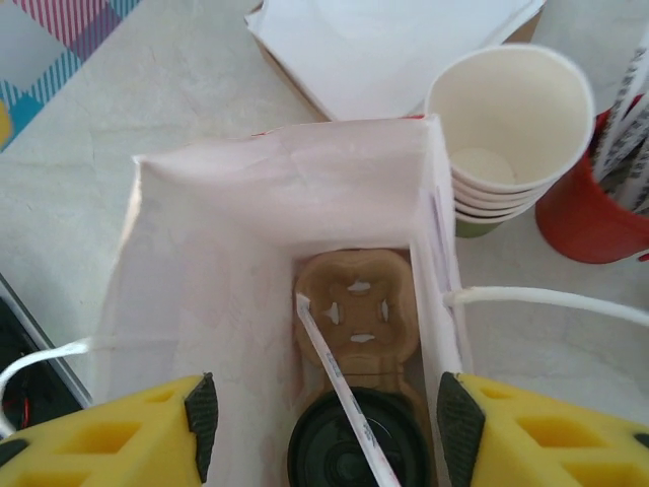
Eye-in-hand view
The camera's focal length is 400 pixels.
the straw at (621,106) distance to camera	252 millimeters
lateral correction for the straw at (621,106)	Right
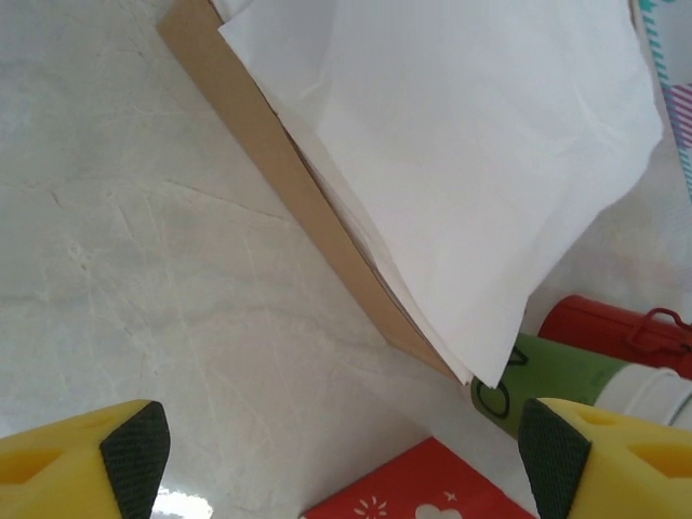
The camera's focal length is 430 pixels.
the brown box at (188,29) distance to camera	138 millimeters
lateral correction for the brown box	Left
